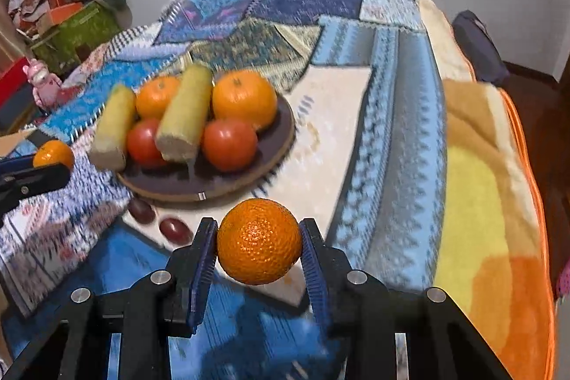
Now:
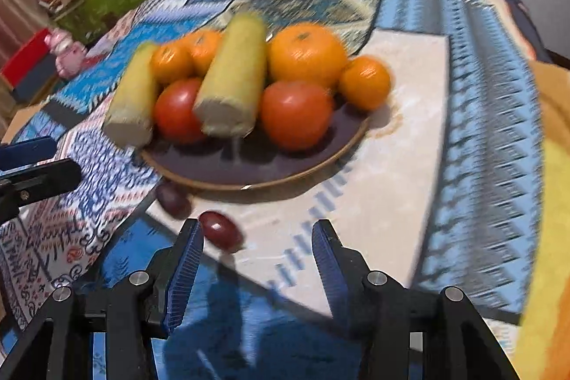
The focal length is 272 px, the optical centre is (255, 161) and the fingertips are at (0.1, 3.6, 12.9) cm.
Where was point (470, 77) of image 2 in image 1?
[385, 101]
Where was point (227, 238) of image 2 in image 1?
[180, 236]
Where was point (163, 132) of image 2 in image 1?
[133, 159]
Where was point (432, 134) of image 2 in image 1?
[344, 150]
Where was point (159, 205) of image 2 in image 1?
[131, 215]
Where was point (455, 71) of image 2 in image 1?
[372, 97]
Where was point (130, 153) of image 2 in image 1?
[108, 176]
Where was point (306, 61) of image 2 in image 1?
[239, 102]
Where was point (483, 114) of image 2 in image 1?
[390, 131]
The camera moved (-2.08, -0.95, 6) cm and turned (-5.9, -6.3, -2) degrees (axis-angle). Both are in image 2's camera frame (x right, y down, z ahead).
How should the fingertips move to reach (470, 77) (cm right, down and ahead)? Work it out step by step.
In image 1: (385, 101)
Lens distortion: too large to triangulate
Estimated depth ≈ 16.2 cm
Right of the camera ≈ 17.6 cm
Down from the camera ≈ -6.9 cm
From the fingertips = (right, down, depth) − fingertips = (17.6, -6.9, 16.2) − (0.1, 3.6, 12.9) = (17.5, -10.5, 3.3) cm
Between the fingers? no
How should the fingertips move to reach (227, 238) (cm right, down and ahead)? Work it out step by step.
In image 1: (180, 236)
Lens distortion: small
Corrected for the turn = (180, 236) rotated by (5.9, 6.3, 2) degrees = (211, 203)
Disparity in y = 203 − 238 = -35 px
Pixels from centre = 203 − 161 = 42 px
Depth = (focal length × move down − pixels from centre × move ahead) / disparity = (272 × (-0.95) − 42 × 6) / (-35) = (-258.4 − 252) / (-35) = -510.4 / (-35) = 14.6 cm
Right of the camera = (x − centre x) × depth / focal length = (227 − 255) × 14.6 / 272 = -1.5 cm
Down from the camera = (y − centre y) × depth / focal length = (238 − 161) × 14.6 / 272 = 4.1 cm
From the fingertips = (right, down, depth) − fingertips = (-1.5, 4.1, 14.6) − (0.1, 3.6, 12.9) = (-1.6, 0.5, 1.7) cm
Between the fingers? maybe
